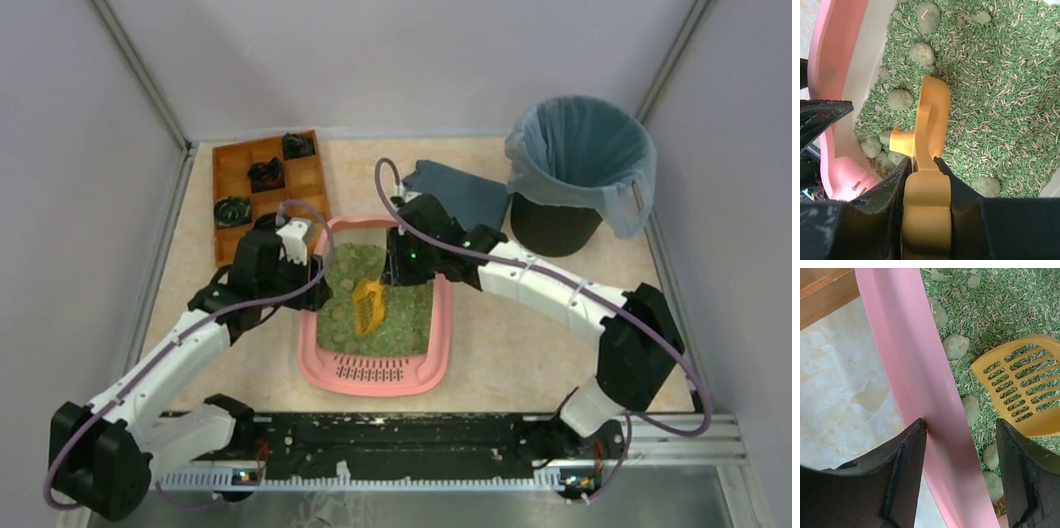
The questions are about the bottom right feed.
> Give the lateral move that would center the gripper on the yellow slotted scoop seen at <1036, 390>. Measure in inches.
Maybe 3.1 in right.
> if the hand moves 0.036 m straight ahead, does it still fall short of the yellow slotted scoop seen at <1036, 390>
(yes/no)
yes
